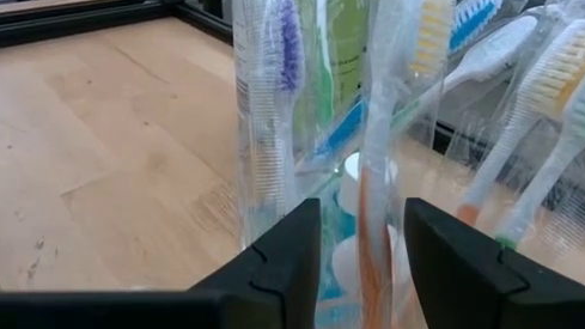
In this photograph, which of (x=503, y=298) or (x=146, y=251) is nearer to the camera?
(x=503, y=298)

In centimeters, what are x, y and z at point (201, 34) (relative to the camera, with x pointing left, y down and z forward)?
(12.4, -18.0, 53.6)

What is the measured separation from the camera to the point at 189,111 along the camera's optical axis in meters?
0.373

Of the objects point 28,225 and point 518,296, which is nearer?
point 518,296

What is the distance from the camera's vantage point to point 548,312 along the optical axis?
0.152ft

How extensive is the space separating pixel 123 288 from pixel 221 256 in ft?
0.180

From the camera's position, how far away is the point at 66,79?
1.374 feet

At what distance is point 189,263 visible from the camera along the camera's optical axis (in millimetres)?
238

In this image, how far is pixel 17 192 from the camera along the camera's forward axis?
28.5cm

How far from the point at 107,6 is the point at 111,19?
0.047 metres

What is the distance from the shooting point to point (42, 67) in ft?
1.443

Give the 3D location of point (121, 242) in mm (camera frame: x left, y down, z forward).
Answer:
(105, 48, 250)

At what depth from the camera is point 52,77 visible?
1.386ft

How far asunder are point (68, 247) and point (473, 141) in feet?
0.985

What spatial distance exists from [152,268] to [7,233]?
0.098 meters

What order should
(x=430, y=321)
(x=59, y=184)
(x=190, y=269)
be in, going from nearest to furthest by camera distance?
1. (x=430, y=321)
2. (x=190, y=269)
3. (x=59, y=184)

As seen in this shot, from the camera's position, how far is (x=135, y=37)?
51.9 centimetres

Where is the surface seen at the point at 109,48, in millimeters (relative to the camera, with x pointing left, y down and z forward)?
(224, -144, 488)

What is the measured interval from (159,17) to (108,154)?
0.341 metres

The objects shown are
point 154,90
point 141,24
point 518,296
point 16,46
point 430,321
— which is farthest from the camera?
point 141,24

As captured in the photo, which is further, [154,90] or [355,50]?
[154,90]

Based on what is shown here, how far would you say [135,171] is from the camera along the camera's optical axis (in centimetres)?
30.4

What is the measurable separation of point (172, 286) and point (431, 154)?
227mm
